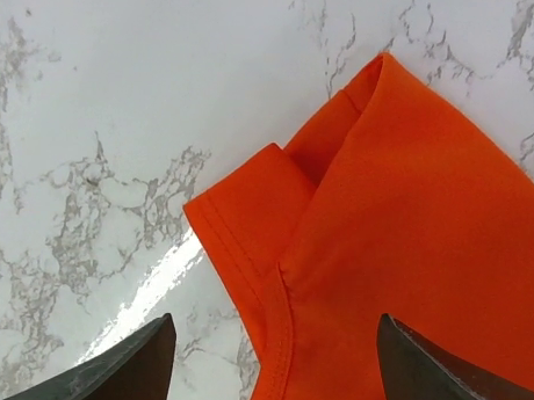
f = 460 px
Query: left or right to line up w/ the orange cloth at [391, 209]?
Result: right
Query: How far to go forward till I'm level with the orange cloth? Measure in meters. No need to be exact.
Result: about 0.06 metres
